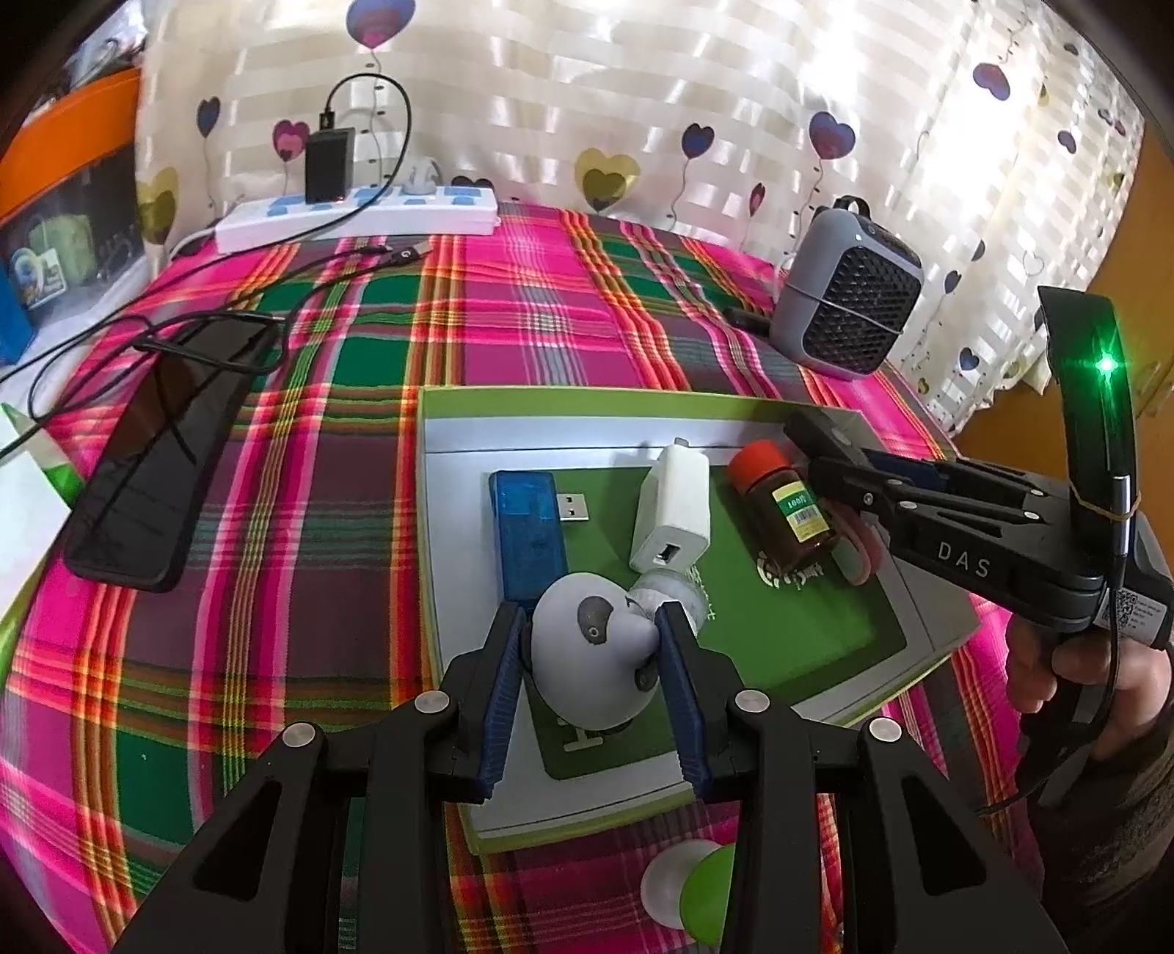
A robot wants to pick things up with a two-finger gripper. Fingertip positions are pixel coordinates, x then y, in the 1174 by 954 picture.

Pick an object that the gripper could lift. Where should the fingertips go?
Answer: [[564, 775], [574, 866]]

